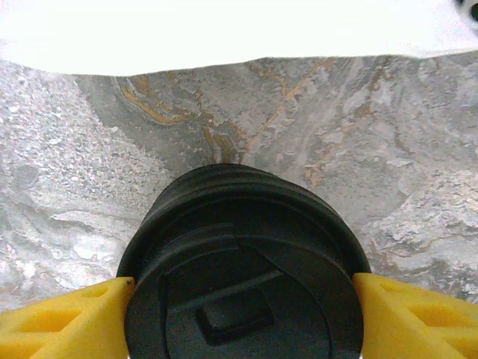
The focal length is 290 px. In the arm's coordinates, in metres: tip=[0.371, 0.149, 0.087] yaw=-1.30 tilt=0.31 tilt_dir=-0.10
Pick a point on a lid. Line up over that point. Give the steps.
Lid: at (243, 268)
Going straight down, the gripper lands at: (243, 290)
Offset right in the picture ≈ -0.001 m
Offset up in the picture ≈ 0.014 m
Picture right, in the arm's axes = (cos(yaw), sin(yaw)) = (cos(-1.30), sin(-1.30)) = (0.267, -0.964)
Picture up, in the arm's axes = (-sin(yaw), cos(yaw)) = (0.964, 0.267)
Move = offset right × picture right + offset up × picture up = -0.001 × (0.267, -0.964) + 0.014 × (0.964, 0.267) = (0.013, 0.005) m
New position = tip + move = (0.371, 0.149) + (0.013, 0.005) = (0.384, 0.154) m
Distance to move = √(0.013² + 0.005²) = 0.014 m
Already lined up (within 0.02 m)? 0.014 < 0.02, so yes
